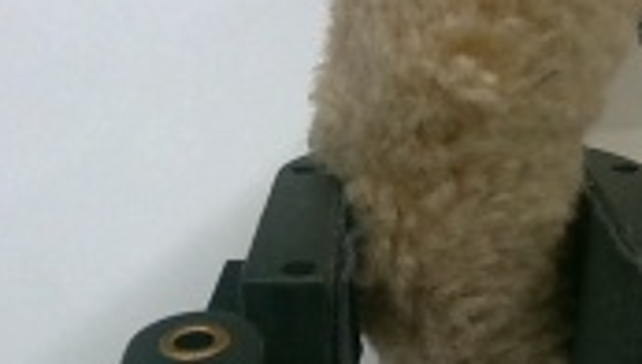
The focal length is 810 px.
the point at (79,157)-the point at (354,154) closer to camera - The point at (354,154)
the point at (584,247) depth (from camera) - 9.2 centimeters
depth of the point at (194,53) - 21.0 centimeters
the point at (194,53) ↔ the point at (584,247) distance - 13.9 centimeters
